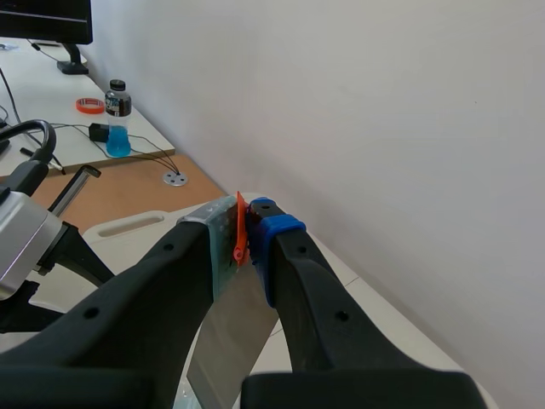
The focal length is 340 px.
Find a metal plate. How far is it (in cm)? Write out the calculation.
Location: (173, 179)
Opposite edges: (163, 179), (187, 179)
Size in pixels = 187 - 163 = 24 px
True size ≈ 7.1 cm
Distance from the camera = focal length * true size / size in pixels = 340 * 7.1 / 24 = 100.6 cm
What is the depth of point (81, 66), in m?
1.383
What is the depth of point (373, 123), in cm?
61.9
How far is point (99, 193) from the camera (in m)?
0.869
